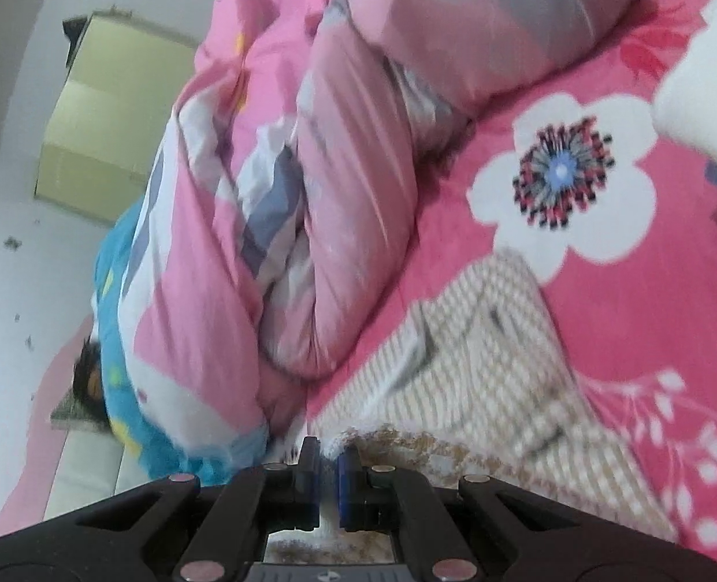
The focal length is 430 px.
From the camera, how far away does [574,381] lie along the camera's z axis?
0.955 ft

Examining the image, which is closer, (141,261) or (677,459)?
(677,459)

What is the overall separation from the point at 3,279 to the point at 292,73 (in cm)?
157.2

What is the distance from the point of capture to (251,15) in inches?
28.65

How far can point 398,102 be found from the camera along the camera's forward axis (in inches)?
19.72

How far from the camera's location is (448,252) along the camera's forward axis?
1.647 feet

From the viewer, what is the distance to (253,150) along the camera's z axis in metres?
0.581

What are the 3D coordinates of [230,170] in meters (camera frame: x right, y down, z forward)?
(-0.180, -0.176, 0.589)

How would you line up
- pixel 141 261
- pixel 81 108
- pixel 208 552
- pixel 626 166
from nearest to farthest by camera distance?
pixel 208 552 → pixel 626 166 → pixel 141 261 → pixel 81 108

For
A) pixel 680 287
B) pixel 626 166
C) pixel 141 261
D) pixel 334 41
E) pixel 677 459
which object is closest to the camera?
pixel 677 459

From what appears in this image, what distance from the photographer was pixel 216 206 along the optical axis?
0.560 meters

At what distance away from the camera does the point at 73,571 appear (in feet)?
0.141

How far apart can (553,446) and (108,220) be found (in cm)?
215.8

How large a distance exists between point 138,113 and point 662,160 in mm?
1969

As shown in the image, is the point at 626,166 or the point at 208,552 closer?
the point at 208,552

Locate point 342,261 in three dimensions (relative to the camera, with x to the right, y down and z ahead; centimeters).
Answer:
(-2.0, -3.8, 55.1)

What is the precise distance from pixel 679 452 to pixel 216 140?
0.647 m

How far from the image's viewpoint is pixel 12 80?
170.5 centimetres

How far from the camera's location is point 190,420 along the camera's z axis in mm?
570

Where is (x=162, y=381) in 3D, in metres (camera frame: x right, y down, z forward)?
(-0.270, 0.121, 0.548)

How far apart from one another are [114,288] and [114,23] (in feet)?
5.070

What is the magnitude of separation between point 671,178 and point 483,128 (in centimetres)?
28.8

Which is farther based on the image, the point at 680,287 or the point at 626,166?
the point at 626,166
